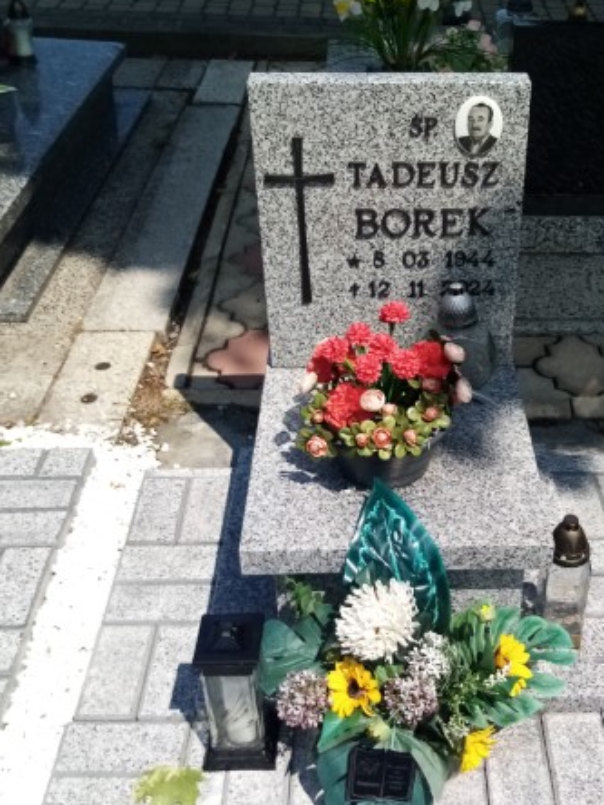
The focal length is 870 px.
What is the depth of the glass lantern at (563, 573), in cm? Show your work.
Endpoints: (567, 514), (578, 648)
Physical size ~ 24.2 cm
Size in pixels = sqrt((578 - 567)**2 + (648 - 514)**2) = 134 px
Distance = focal length * physical size / size in pixels = 870 * 24.2 / 134 = 157.1 cm
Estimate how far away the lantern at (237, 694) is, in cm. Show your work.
Endpoints: (226, 613), (243, 770)
Physical size ~ 25.4 cm
Size in pixels = sqrt((243 - 226)**2 + (770 - 613)**2) = 158 px
Distance = focal length * physical size / size in pixels = 870 * 25.4 / 158 = 139.9 cm
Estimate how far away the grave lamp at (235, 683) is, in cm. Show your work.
Endpoints: (226, 614), (244, 770)
Physical size ~ 25.2 cm
Size in pixels = sqrt((244 - 226)**2 + (770 - 614)**2) = 157 px
Distance = focal length * physical size / size in pixels = 870 * 25.2 / 157 = 139.6 cm
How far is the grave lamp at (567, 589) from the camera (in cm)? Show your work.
Endpoints: (568, 514), (578, 649)
Physical size ~ 24.3 cm
Size in pixels = sqrt((578 - 568)**2 + (649 - 514)**2) = 135 px
Distance = focal length * physical size / size in pixels = 870 * 24.3 / 135 = 156.6 cm
